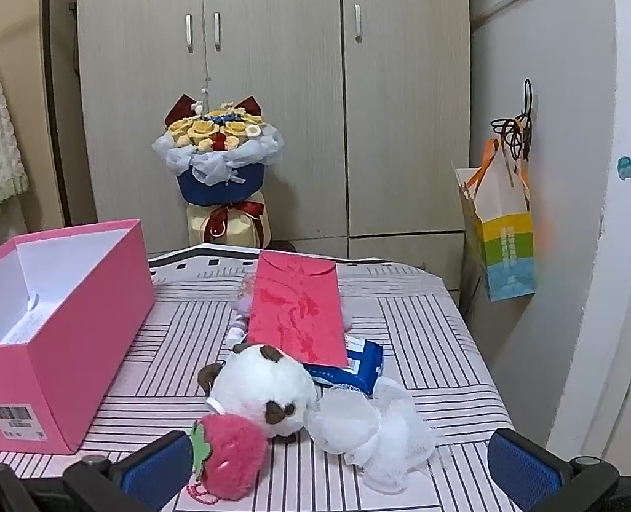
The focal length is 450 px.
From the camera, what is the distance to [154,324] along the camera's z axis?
526 mm

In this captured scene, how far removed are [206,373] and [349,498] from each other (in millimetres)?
165

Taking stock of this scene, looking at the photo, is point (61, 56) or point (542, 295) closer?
point (542, 295)

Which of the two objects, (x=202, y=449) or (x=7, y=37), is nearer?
(x=202, y=449)

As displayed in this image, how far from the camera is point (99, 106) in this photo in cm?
111.0

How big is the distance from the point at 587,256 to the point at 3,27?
5.479ft

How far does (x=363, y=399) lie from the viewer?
0.31m

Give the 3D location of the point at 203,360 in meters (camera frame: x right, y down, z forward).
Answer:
(-0.116, 0.105, 0.454)

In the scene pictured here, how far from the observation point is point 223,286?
0.62 metres

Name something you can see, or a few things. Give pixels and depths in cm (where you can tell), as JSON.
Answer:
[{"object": "pink strawberry plush", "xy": [232, 457], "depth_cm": 28.1}, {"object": "blue packet", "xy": [358, 368], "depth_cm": 40.0}, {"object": "hanging bag", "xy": [503, 236], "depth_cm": 82.9}, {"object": "open pink box", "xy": [14, 359], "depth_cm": 27.7}, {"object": "red envelope", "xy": [297, 313], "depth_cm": 44.0}, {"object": "white mesh puff", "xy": [377, 436]}]

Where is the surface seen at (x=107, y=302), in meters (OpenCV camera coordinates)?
(-0.208, 0.040, 0.424)

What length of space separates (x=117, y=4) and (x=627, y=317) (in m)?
1.38

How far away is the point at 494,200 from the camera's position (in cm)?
85.3

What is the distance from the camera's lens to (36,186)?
1.27 m

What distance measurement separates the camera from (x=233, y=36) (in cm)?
108.8

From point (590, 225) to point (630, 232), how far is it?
72mm

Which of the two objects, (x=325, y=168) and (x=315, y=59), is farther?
(x=325, y=168)

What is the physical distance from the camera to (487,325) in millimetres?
1192
